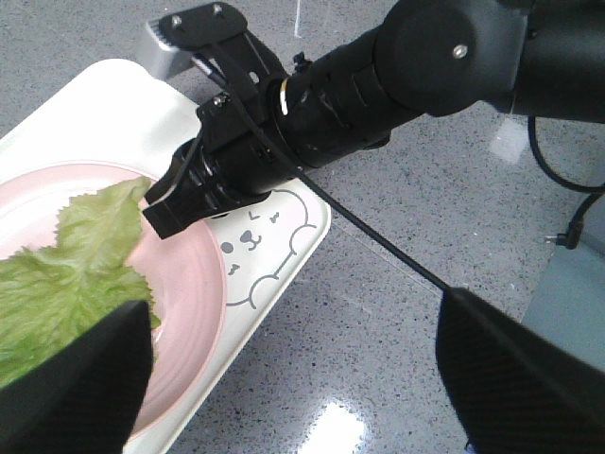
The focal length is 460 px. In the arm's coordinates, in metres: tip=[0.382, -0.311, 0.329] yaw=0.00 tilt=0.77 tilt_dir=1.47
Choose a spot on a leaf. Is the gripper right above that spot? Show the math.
Leaf: at (61, 288)
Spot straight below the gripper: (250, 371)
Offset right in the image ≈ -0.142 m
Offset up in the image ≈ 0.058 m
Image right, in the arm's axes = (cos(yaw), sin(yaw)) = (cos(0.00), sin(0.00)) = (1.000, 0.000)
Image up, in the arm's axes = (-sin(yaw), cos(yaw)) = (0.000, 1.000)
Move = offset right × image right + offset up × image up = -0.142 × (1.000, 0.000) + 0.058 × (0.000, 1.000) = (-0.142, 0.058) m
Target = tip + move = (0.382, -0.311) + (-0.142, 0.058) = (0.240, -0.253) m
Length of the move = √((-0.142)² + 0.058²) = 0.153 m
Lined up (within 0.02 m)? 0.153 ≥ 0.02, so no
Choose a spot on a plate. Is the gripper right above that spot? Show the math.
Plate: at (181, 265)
Spot straight below the gripper: (250, 371)
Offset right in the image ≈ -0.058 m
Offset up in the image ≈ 0.081 m
Image right, in the arm's axes = (cos(yaw), sin(yaw)) = (cos(0.00), sin(0.00)) = (1.000, 0.000)
Image up, in the arm's axes = (-sin(yaw), cos(yaw)) = (0.000, 1.000)
Move = offset right × image right + offset up × image up = -0.058 × (1.000, 0.000) + 0.081 × (0.000, 1.000) = (-0.058, 0.081) m
Target = tip + move = (0.382, -0.311) + (-0.058, 0.081) = (0.324, -0.230) m
Length of the move = √((-0.058)² + 0.081²) = 0.100 m
Lined up (within 0.02 m)? 0.100 ≥ 0.02, so no
